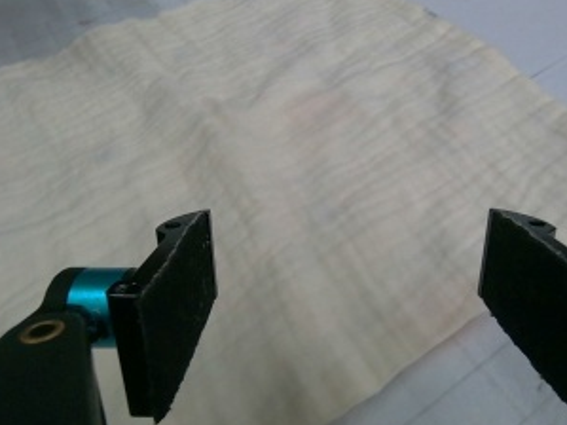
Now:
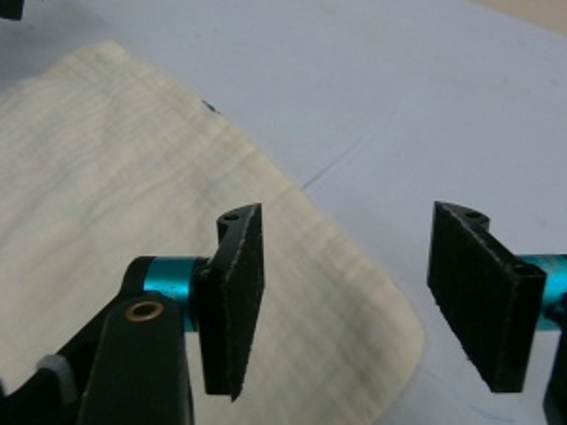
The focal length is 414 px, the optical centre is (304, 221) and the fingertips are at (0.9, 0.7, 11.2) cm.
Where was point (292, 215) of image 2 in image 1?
[525, 94]
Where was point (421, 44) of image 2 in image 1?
out of view
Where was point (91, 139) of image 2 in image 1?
[325, 27]
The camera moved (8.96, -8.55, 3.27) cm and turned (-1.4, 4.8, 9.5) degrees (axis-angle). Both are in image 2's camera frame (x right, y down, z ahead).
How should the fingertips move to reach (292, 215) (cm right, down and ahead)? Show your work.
Match in image 1: (525, 94)
Lens distortion: small
Corrected for the turn = (525, 94) rotated by (1.4, -4.8, -9.5) degrees = (460, 57)
Shift in x = 460 - 292 = 168 px
Pixels from centre = 460 - 304 = 156 px
Depth = (focal length · move right - pixels from centre · move ahead) / shift = (414 · 8.96 - 156 · 3.27) / 168 = (3709.44 - 510.12) / 168 = 3199.32 / 168 = 19.0 cm
Right of the camera = (x - centre x) · depth / focal length = (292 - 304) · 19.0 / 414 = -0.6 cm
Down from the camera = (y - centre y) · depth / focal length = (215 - 221) · 19.0 / 414 = -0.3 cm
Offset = (right, down, depth) - fingertips = (-0.6, -0.3, 19.0) - (0.9, 0.7, 11.2) = (-1.5, -1.0, 7.8) cm
Between the fingers? no
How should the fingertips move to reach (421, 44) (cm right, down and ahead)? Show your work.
Match in image 1: out of view, so can't triangulate
Depth by eye ≈ 24.6 cm
Right of the camera = (x - centre x) · depth / focal length = (421 - 304) · 24.6 / 414 = 7.0 cm
Down from the camera = (y - centre y) · depth / focal length = (44 - 221) · 24.6 / 414 = -10.5 cm
Offset = (right, down, depth) - fingertips = (7.0, -10.5, 24.6) - (0.9, 0.7, 11.2) = (6.1, -11.2, 13.4) cm
Between the fingers? no
